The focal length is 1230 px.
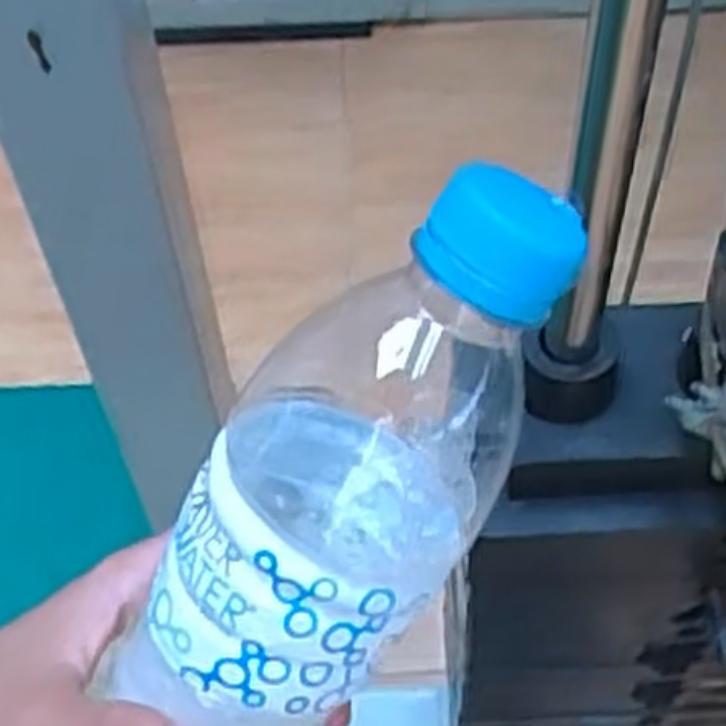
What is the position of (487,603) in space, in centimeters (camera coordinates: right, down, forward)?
(6.7, 12.9, 66.4)

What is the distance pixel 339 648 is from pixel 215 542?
0.04 metres

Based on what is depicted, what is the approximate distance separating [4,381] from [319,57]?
613 millimetres

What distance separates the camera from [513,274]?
9.54 inches

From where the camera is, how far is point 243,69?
1664 millimetres

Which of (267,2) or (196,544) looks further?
(267,2)

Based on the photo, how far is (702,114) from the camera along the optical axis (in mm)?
1607

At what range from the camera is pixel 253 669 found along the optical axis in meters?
0.27

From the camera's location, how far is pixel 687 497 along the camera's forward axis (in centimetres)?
57.3

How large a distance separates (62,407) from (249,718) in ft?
3.78

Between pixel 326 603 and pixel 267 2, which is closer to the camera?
pixel 326 603

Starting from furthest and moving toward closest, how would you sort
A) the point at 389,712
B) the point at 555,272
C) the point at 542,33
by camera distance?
1. the point at 542,33
2. the point at 389,712
3. the point at 555,272

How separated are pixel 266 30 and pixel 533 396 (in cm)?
122.6

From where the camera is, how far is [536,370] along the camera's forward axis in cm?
54.7

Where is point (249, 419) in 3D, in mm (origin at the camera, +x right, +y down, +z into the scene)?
(-28, 14, 309)

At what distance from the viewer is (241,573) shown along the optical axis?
265mm

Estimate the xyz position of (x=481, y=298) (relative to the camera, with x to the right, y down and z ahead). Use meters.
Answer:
(0.024, -0.013, 0.244)

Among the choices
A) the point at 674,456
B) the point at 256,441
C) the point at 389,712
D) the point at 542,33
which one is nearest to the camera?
the point at 256,441

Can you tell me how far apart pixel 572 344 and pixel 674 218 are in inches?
40.67

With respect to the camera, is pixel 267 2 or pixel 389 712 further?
pixel 267 2

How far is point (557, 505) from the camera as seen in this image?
1.906 feet

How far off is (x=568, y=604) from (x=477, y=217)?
0.45 meters

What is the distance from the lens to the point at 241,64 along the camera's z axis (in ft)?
5.49
